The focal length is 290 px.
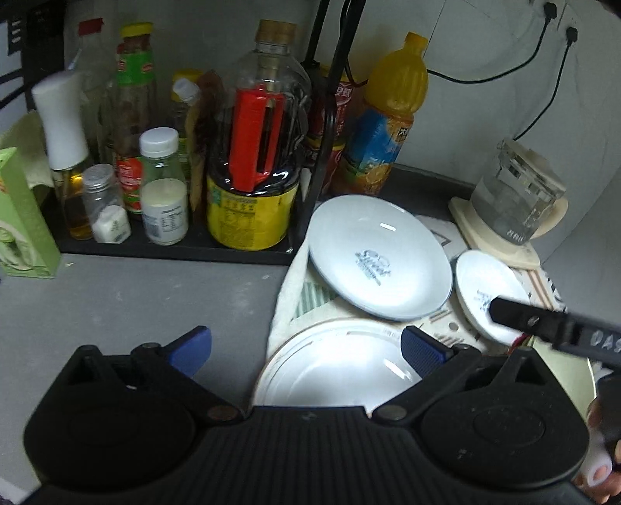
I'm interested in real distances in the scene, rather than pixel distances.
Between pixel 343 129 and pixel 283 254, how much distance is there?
0.208 meters

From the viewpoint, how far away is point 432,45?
1.088 ft

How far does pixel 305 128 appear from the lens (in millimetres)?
262

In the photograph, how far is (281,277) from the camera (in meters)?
0.343

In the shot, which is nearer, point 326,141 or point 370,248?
point 326,141

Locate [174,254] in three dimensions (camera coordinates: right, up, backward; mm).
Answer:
(-156, 6, -314)

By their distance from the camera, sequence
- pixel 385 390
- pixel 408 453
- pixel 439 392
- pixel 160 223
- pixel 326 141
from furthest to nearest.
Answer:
pixel 160 223 → pixel 385 390 → pixel 326 141 → pixel 439 392 → pixel 408 453

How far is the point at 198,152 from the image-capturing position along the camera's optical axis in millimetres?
281

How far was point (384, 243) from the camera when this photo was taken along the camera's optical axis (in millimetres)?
414

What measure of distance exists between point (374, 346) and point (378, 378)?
0.034 meters

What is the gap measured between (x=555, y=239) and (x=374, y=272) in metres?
0.998

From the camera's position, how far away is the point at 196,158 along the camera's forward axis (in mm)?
283

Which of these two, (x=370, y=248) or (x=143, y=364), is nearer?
(x=143, y=364)

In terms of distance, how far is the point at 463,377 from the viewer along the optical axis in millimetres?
73

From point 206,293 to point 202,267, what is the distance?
0.119 ft

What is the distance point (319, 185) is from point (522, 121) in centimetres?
53.2

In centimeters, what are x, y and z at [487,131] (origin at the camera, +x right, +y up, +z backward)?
(36.5, 26.0, -46.5)

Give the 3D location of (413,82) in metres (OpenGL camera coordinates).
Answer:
(0.139, 0.231, -0.309)

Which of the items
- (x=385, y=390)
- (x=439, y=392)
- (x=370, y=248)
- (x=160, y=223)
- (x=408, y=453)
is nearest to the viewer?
(x=408, y=453)

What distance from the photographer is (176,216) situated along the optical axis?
29.9cm

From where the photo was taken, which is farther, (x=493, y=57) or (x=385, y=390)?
(x=493, y=57)

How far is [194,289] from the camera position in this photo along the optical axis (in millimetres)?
305

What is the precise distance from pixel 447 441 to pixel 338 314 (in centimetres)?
28.0
